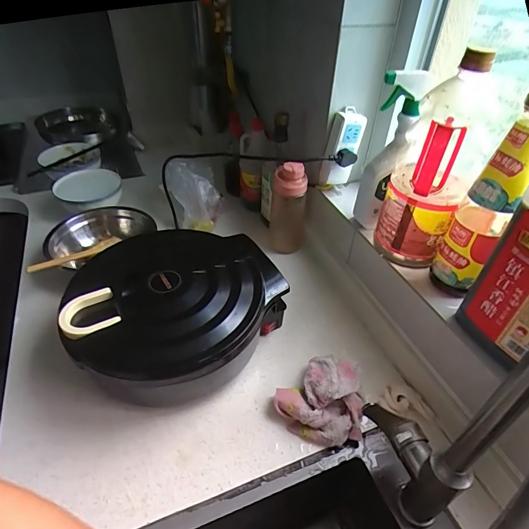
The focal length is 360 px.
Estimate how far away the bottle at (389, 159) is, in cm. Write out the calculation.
Edges: (419, 70), (356, 221)
Actual size: about 26.3 cm
Apparent size = sqrt((419 - 356)^2 + (221 - 70)^2) = 164 px
Distance from the camera = focal length * actual size / apparent size = 360 * 26.3 / 164 = 57.7 cm
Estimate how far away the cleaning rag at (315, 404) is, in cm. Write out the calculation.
Edges: (326, 356), (326, 447)
Actual size: about 13.2 cm
Apparent size = 447 - 356 = 91 px
Distance from the camera = focal length * actual size / apparent size = 360 * 13.2 / 91 = 52.2 cm
